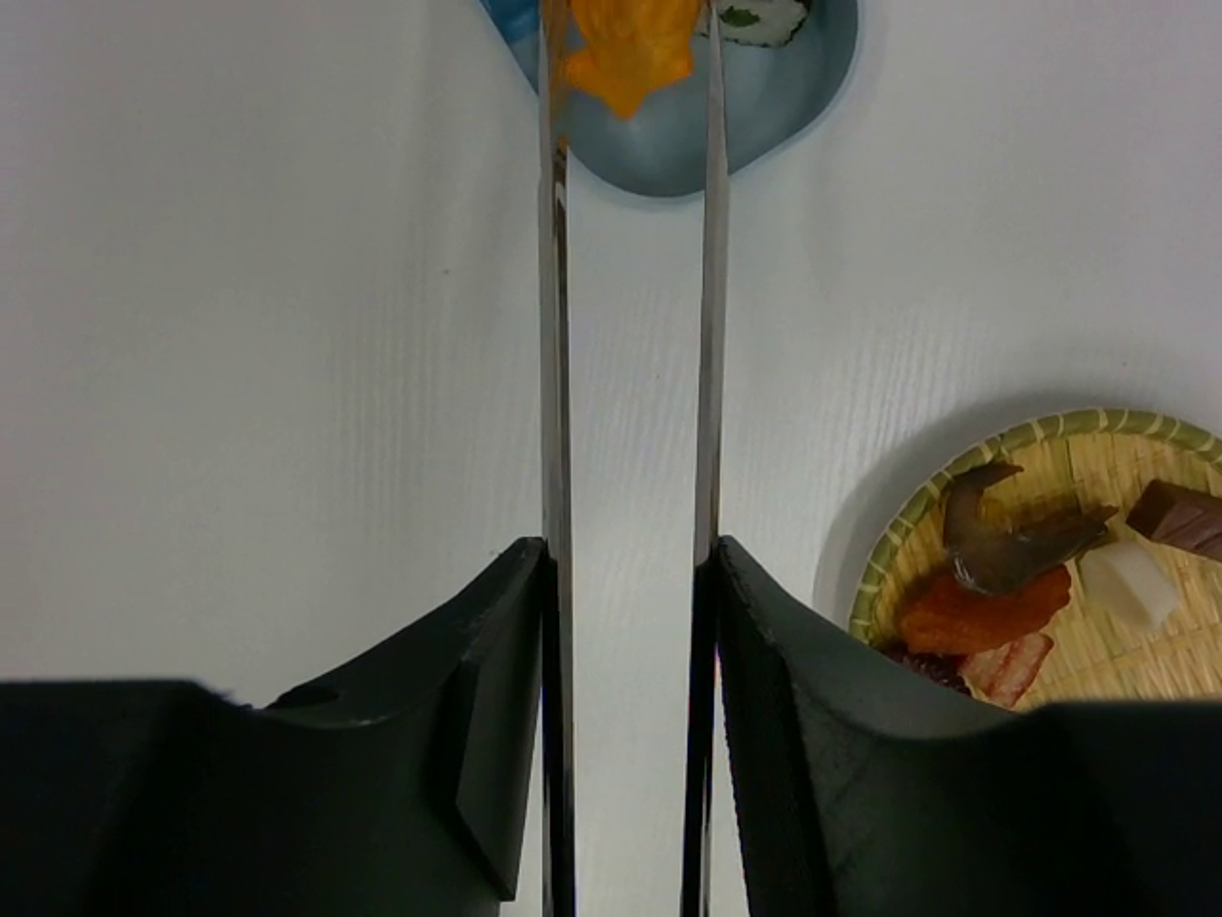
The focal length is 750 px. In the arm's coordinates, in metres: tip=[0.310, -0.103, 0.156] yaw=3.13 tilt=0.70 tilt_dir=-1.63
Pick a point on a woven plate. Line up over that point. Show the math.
Woven plate: pixel (1093, 457)
Where the gripper would land: (613, 447)
Offset right in the image ≈ 0.178 m
Offset up in the image ≈ -0.003 m
Image right, in the arm's axes = (cos(yaw), sin(yaw)) = (cos(3.13), sin(3.13)) = (-1.000, 0.012)
Image up, in the arm's axes = (-sin(yaw), cos(yaw)) = (-0.012, -1.000)
Move = offset right · image right + offset up · image up = 0.178 · (-1.000, 0.012) + (-0.003) · (-0.012, -1.000) = (-0.178, 0.005) m
New position = tip + move = (0.310, -0.103) + (-0.178, 0.005) = (0.132, -0.098) m
Length of the move = √((-0.178)² + 0.005²) = 0.178 m
Lined up before moving (within 0.02 m)? 0.178 ≥ 0.02, so no
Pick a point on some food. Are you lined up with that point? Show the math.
Food: pixel (995, 562)
Where the gripper would land: (613, 447)
Offset right in the image ≈ 0.135 m
Offset up in the image ≈ -0.038 m
Image right, in the arm's axes = (cos(yaw), sin(yaw)) = (cos(3.13), sin(3.13)) = (-1.000, 0.012)
Image up, in the arm's axes = (-sin(yaw), cos(yaw)) = (-0.012, -1.000)
Move = offset right · image right + offset up · image up = 0.135 · (-1.000, 0.012) + (-0.038) · (-0.012, -1.000) = (-0.135, 0.040) m
New position = tip + move = (0.310, -0.103) + (-0.135, 0.040) = (0.175, -0.063) m
Length of the move = √((-0.135)² + 0.040²) = 0.141 m
Lined up (within 0.02 m)? 0.141 ≥ 0.02, so no
